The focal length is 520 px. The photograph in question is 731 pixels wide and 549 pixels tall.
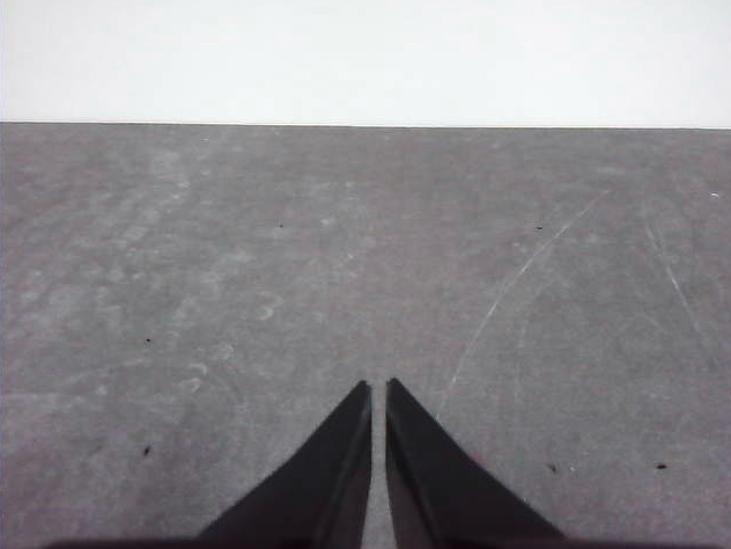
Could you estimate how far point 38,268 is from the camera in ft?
1.33

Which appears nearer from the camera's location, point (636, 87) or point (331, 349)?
point (331, 349)

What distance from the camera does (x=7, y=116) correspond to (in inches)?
28.51

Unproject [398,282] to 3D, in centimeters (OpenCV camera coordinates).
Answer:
(2.5, 0.6, 39.1)

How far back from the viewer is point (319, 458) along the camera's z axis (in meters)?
0.09

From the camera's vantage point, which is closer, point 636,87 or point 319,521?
point 319,521

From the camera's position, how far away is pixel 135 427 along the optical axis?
272 millimetres

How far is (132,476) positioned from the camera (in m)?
0.25

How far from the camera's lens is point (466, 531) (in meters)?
0.07

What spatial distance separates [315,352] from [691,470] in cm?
20.7

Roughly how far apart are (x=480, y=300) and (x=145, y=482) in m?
0.24

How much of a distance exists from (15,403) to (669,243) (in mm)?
482

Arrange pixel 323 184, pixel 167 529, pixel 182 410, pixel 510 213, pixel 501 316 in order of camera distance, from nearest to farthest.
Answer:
pixel 167 529 → pixel 182 410 → pixel 501 316 → pixel 510 213 → pixel 323 184

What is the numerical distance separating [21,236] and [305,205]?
9.49 inches

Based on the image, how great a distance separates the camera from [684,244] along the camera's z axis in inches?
17.24

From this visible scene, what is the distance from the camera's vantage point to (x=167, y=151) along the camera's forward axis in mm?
625

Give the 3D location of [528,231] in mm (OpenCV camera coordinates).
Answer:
(144, -38, 458)

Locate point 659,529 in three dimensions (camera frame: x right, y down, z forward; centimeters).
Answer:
(12.8, 11.1, 22.5)

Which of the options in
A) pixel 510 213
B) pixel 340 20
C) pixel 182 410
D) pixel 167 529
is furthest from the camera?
pixel 340 20

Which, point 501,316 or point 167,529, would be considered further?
point 501,316

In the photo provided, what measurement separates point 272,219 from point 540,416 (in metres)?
0.29

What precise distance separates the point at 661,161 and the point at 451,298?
1.294 ft

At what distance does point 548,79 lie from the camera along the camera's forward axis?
0.68 meters
